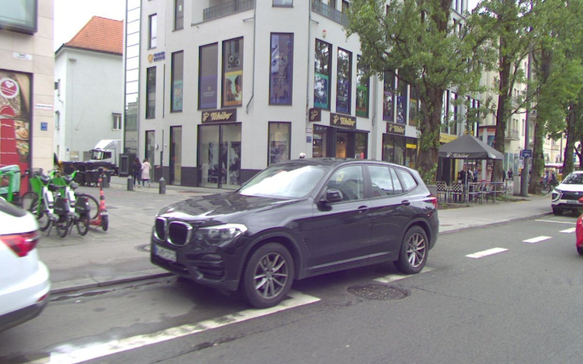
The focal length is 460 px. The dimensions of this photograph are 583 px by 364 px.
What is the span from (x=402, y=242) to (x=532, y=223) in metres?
9.12

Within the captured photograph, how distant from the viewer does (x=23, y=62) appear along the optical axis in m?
13.8

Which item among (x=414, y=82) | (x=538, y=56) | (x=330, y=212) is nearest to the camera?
(x=330, y=212)

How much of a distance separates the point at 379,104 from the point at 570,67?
981cm

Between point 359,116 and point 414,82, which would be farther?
point 359,116

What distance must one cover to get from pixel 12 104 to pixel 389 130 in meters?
22.0

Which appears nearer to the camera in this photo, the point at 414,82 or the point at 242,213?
the point at 242,213

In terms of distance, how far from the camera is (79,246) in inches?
292

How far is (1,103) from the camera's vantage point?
13.6 meters

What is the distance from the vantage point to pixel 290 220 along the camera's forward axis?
17.1 feet

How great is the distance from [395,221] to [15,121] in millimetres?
12754

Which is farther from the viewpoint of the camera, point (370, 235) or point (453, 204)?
point (453, 204)

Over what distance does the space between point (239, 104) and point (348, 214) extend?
1852cm

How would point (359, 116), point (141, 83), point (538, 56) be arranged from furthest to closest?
point (141, 83) → point (538, 56) → point (359, 116)

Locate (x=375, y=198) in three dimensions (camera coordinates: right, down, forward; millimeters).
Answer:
(1157, 213, 6420)

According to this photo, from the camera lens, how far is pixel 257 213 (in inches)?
196

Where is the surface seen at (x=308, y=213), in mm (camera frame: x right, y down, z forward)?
(186, 350, 5363)

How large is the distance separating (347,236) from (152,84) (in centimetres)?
2939

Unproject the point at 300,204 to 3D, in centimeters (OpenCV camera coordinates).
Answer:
(10, 25, 538)

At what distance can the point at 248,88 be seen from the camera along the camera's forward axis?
76.0ft

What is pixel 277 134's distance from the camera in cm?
2357

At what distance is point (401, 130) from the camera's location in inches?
1214

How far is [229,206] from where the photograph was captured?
5.12 m
